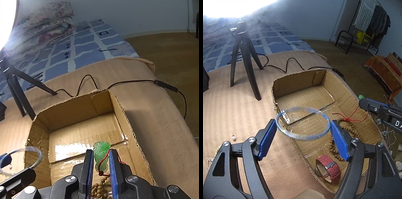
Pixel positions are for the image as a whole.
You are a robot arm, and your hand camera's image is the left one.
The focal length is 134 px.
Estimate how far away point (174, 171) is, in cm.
18.3
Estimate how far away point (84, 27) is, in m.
0.959
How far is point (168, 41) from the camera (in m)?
1.109
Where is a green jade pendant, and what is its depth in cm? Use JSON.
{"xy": [101, 151], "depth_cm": 12.1}
